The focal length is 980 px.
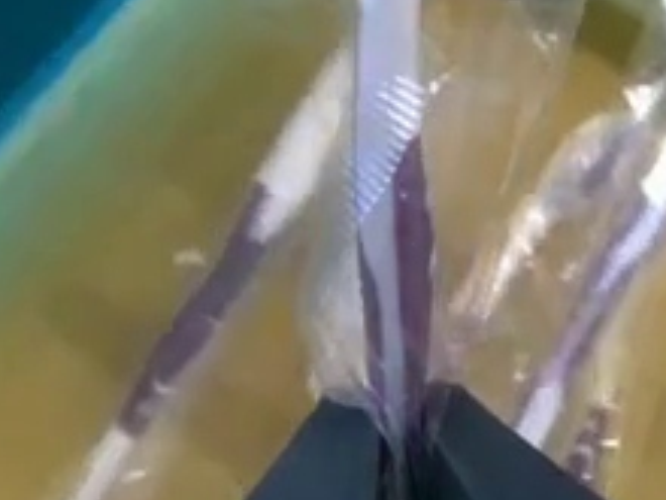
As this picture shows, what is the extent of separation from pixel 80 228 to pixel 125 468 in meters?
0.051

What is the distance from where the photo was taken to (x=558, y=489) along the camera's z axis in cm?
7.9

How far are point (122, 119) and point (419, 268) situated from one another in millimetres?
99

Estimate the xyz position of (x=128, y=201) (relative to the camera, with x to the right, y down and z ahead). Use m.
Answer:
(-0.045, -0.011, 0.216)

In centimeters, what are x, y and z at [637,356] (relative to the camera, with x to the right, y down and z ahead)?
(6.7, 2.3, 21.9)

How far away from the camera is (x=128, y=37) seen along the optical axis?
0.167 meters

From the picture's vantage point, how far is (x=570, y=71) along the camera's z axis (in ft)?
0.767

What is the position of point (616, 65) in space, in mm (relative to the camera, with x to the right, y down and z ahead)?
(66, -43, 232)

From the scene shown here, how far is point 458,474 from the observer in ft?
0.266

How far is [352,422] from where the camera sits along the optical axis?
94 mm

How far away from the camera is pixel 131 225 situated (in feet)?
0.719

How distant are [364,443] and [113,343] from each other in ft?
0.444

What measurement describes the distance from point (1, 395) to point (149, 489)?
0.038 metres

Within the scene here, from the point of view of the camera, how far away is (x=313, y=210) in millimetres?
221

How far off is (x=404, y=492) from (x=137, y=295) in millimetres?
136

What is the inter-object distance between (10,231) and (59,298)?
4.3 centimetres

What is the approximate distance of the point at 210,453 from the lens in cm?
20.9

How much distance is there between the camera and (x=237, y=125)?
227mm

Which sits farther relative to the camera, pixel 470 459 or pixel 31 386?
pixel 31 386
